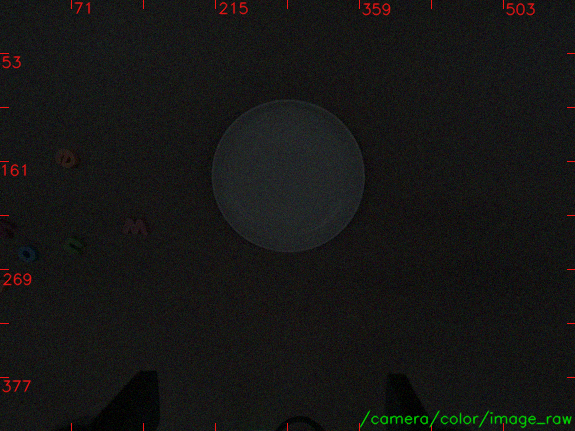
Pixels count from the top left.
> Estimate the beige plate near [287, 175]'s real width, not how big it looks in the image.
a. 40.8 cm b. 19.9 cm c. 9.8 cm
b
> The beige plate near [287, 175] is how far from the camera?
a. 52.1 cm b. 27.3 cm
a
